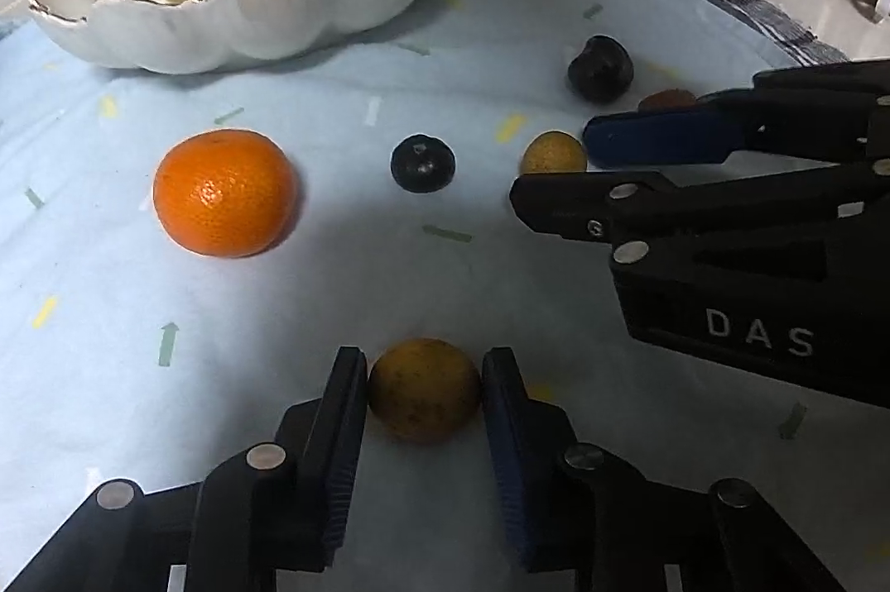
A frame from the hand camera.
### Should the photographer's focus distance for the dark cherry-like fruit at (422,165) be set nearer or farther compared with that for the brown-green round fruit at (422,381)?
farther

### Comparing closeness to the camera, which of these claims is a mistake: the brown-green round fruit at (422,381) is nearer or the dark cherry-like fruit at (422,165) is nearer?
the dark cherry-like fruit is nearer

